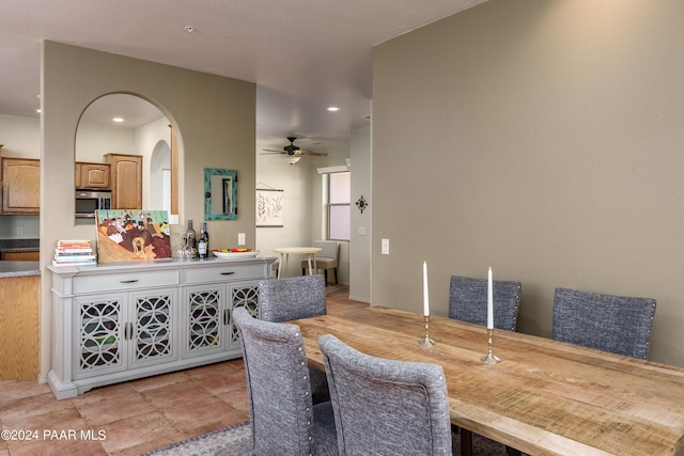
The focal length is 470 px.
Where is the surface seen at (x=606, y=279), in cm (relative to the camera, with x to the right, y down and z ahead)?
(131, 25, 230)

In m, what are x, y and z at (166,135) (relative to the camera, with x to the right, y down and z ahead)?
(-2.38, -1.26, 6.32)

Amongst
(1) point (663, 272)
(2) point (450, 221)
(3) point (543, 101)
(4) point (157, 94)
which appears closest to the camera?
(1) point (663, 272)

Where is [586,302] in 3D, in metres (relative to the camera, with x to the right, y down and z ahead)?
(1.13, 0.35, 2.15)

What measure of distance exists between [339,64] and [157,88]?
62.3 inches

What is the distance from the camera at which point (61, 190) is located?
3592mm

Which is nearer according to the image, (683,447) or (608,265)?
(683,447)

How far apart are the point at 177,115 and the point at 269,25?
141cm

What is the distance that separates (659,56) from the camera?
2123mm

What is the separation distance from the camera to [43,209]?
140 inches

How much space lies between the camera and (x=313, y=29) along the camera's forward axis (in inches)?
128

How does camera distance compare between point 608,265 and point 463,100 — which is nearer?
point 608,265

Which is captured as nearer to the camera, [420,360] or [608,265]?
[420,360]

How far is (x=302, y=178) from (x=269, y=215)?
109 centimetres

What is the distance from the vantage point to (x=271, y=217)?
9.17 metres

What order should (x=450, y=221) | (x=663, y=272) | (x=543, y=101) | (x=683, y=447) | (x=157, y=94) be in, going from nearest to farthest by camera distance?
(x=683, y=447) → (x=663, y=272) → (x=543, y=101) → (x=450, y=221) → (x=157, y=94)

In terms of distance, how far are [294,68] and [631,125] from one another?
2.81 m

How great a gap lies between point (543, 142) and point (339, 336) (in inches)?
60.4

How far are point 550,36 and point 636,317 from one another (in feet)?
4.96

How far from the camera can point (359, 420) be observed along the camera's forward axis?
1.32 meters

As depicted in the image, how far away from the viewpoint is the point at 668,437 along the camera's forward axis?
1.11 m

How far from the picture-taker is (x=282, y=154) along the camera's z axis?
325 inches

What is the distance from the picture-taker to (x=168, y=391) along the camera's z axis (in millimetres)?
3443
